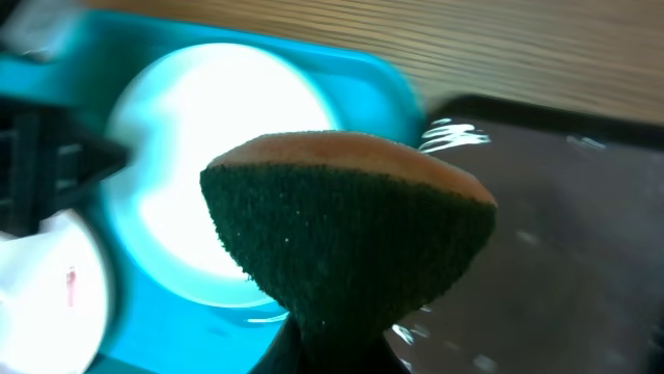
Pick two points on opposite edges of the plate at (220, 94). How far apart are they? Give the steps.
Actual size ~ 19.9 cm
Edges: (161, 284), (253, 48)
Size in pixels = sqrt((253 - 161)**2 + (284 - 48)**2) = 253 px
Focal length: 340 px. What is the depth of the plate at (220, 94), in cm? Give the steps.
Distance from the camera = focal length * actual size / size in pixels = 340 * 19.9 / 253 = 26.7 cm
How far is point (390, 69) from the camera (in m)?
0.216
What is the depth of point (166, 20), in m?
0.254
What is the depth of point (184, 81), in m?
0.256
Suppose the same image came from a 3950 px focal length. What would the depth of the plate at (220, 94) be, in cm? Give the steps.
Distance from the camera = focal length * actual size / size in pixels = 3950 * 19.9 / 253 = 310.7 cm
